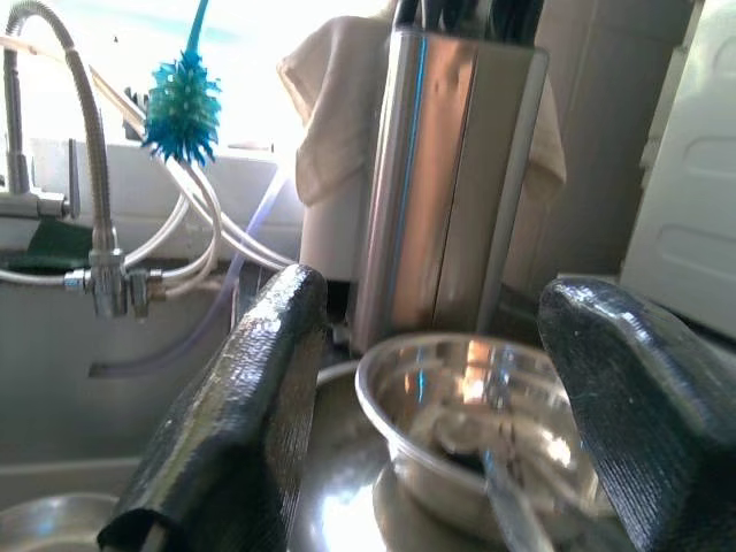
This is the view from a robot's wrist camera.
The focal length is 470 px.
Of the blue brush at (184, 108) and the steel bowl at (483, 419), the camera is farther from the blue brush.
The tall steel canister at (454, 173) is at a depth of 31.6 cm.
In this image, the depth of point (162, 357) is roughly 49.7 cm.
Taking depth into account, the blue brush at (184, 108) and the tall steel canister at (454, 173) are 21.5 cm apart.
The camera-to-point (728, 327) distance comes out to 39.2 cm.
